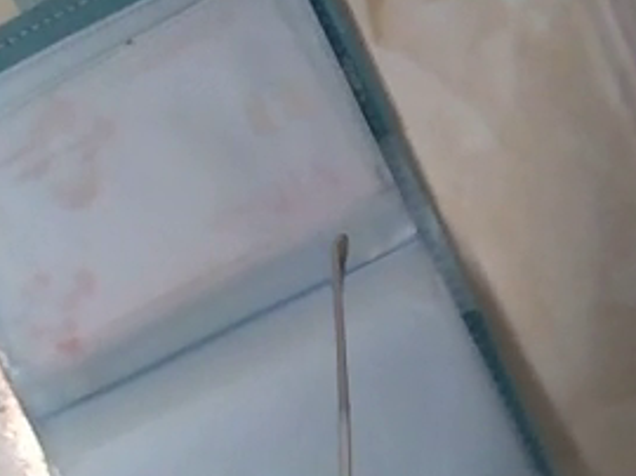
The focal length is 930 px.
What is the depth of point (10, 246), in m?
0.202
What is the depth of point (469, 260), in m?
0.206
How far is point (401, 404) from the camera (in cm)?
19.3
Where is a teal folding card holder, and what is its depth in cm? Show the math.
Position in the image: (140, 168)
Edges: (26, 412), (434, 219)
Apparent size = sqrt((434 - 26)^2 + (412 - 219)^2) = 451 px
Real size ≈ 10.0 cm
Distance = focal length * real size / apparent size = 930 * 10.0 / 451 = 20.6 cm
